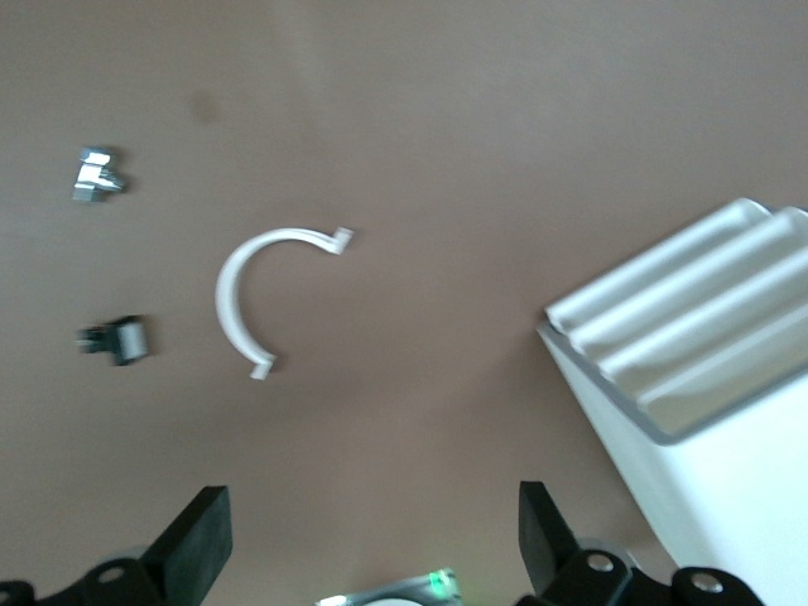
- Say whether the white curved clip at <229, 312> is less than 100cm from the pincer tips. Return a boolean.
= True
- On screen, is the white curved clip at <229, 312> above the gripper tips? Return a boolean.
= True
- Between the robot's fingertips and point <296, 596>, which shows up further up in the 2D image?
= The robot's fingertips
